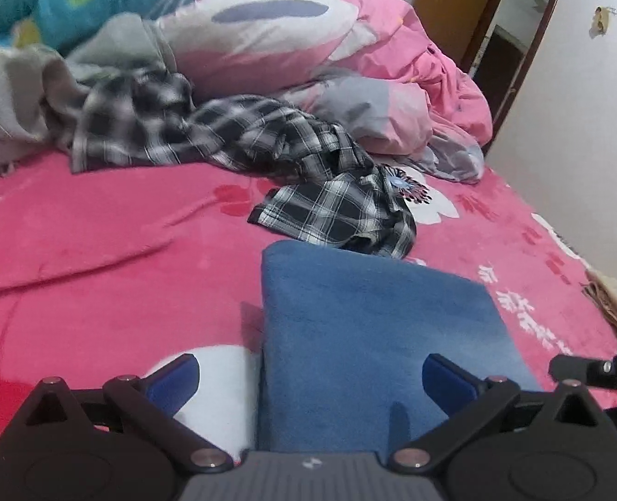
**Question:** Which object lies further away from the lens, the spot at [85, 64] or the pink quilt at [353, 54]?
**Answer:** The pink quilt at [353, 54].

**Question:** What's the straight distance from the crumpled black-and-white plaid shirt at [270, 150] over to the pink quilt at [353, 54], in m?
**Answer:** Around 0.351 m.

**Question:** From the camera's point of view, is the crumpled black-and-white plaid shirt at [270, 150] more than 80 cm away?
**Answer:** No.

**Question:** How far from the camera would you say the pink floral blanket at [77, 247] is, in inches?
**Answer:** Around 9.1 in.

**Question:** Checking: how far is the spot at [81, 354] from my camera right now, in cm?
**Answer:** Around 16.7 cm.

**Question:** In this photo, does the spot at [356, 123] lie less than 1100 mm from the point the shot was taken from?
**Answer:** Yes.

